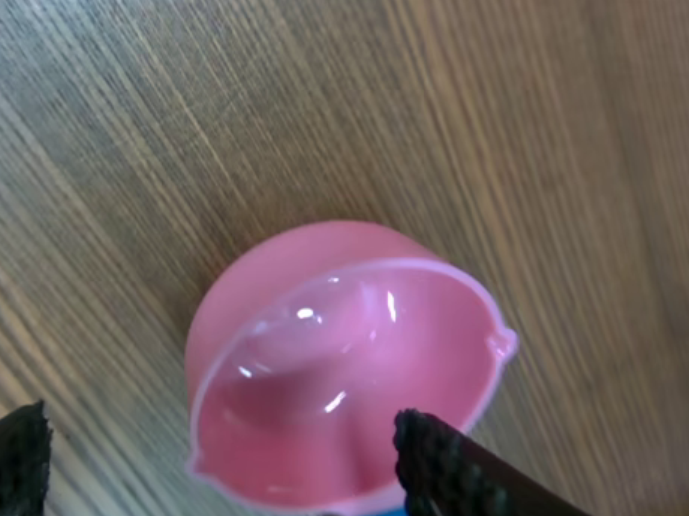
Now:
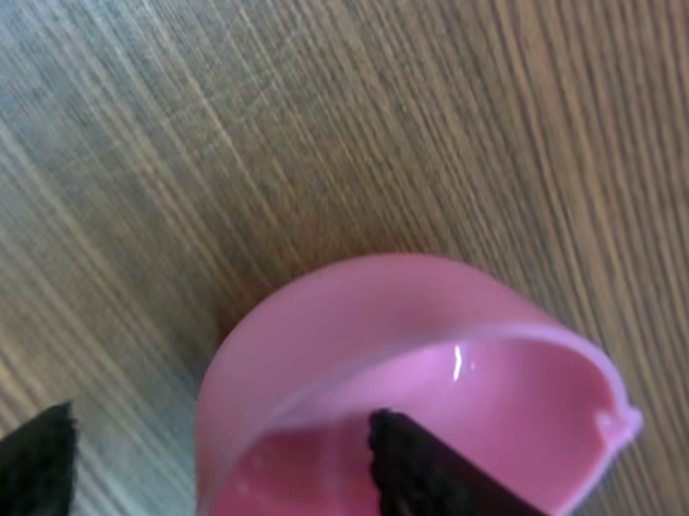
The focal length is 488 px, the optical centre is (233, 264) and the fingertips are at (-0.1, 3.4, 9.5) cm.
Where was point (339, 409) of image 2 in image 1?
[302, 355]
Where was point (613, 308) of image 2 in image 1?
[515, 270]
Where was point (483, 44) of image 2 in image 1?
[399, 64]
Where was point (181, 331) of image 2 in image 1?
[171, 295]
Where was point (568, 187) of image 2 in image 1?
[472, 173]
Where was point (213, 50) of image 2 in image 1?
[192, 70]
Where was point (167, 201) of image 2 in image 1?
[157, 188]
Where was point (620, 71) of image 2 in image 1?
[504, 85]
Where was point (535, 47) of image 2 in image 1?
[439, 67]
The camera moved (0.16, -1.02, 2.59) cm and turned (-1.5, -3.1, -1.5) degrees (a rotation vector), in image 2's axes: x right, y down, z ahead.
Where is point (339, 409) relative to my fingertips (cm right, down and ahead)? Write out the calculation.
In image 1: (302, 355)
Lens distortion: small
Without the rotation = (302, 355) rotated by (1.5, 3.1, 1.5) degrees = (327, 345)
Disparity in y = 345 - 409 = -64 px
Pixels from centre = 345 - 264 = 81 px
Depth = (focal length * move down - pixels from centre * move ahead) / disparity = (488 * (-1.02) - 81 * 2.59) / (-64) = (-497.76 - 209.79) / (-64) = -707.55 / (-64) = 11.1 cm
Right of the camera = (x - centre x) * depth / focal length = (339 - 233) * 11.1 / 488 = 2.4 cm
Down from the camera = (y - centre y) * depth / focal length = (409 - 264) * 11.1 / 488 = 3.3 cm
From the fingertips = (right, down, depth) - fingertips = (2.4, 3.3, 11.1) - (-0.1, 3.4, 9.5) = (2.5, -0.1, 1.6) cm
Is that point where the fingertips would close? maybe
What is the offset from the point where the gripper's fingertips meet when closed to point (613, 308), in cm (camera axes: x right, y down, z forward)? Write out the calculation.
In image 1: (515, 270)
Lens distortion: small
Without the rotation = (515, 270) rotated by (1.5, 3.1, 1.5) degrees = (551, 265)
Disparity in x = 551 - 613 = -62 px
Pixels from centre = 551 - 233 = 318 px
Depth = (focal length * move right - pixels from centre * move ahead) / disparity = (488 * 0.16 - 318 * 2.59) / (-62) = (78.08 - 823.62) / (-62) = -745.54 / (-62) = 12.0 cm
Right of the camera ≈ 9.5 cm
Down from the camera ≈ 1.1 cm
From the fingertips = (right, down, depth) - fingertips = (9.5, 1.1, 12.0) - (-0.1, 3.4, 9.5) = (9.6, -2.3, 2.5) cm
Is that point where the fingertips would close? no
